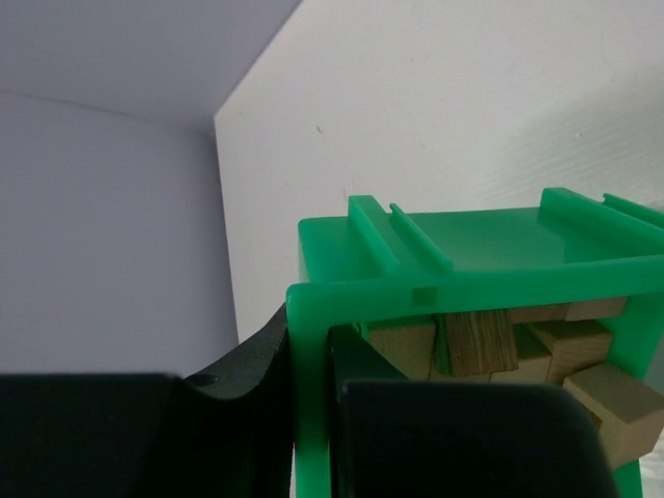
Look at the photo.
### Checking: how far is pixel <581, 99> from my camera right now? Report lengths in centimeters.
24.0 centimeters

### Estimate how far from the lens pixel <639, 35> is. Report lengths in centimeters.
21.7 centimeters

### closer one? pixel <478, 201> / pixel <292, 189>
pixel <478, 201>

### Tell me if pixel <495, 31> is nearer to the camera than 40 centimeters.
yes

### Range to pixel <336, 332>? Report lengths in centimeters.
10.2 centimeters

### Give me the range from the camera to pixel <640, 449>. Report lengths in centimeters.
17.1 centimeters

